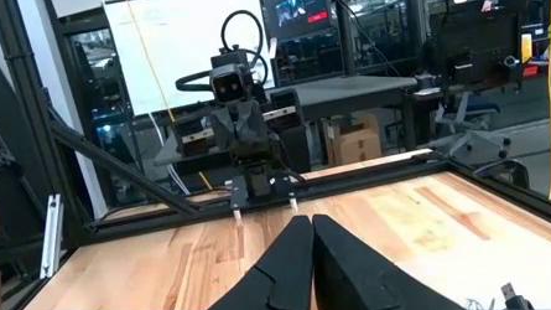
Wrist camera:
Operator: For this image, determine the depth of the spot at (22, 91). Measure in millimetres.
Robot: 679
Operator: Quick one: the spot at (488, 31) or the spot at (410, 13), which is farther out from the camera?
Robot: spot at (410, 13)
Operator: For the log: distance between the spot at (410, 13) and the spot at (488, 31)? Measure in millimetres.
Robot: 1321
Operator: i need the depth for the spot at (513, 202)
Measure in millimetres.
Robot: 593
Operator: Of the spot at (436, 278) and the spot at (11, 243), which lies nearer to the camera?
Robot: spot at (436, 278)
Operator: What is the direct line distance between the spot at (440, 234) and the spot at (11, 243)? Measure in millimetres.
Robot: 774
